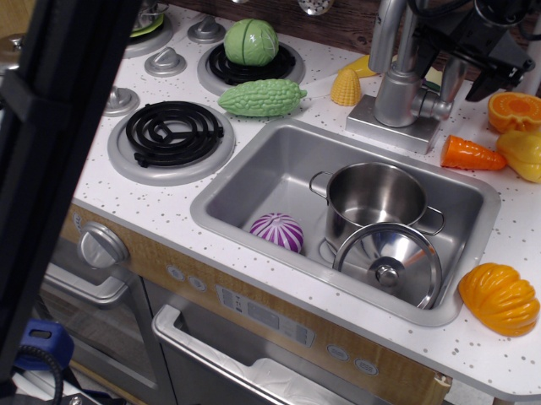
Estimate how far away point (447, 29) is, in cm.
44.4
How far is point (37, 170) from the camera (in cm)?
15.9
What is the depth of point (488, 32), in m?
0.41
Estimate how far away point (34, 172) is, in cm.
15.9
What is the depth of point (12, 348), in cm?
19.0
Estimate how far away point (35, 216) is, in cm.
16.7
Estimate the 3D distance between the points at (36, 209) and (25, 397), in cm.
15.4
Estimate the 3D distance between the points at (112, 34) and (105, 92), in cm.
1.8
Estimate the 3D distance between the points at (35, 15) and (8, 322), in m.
0.11
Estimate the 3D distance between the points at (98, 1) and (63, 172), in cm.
5.5
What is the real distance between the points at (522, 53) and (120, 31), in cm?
39.1
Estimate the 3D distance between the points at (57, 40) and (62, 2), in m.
0.01
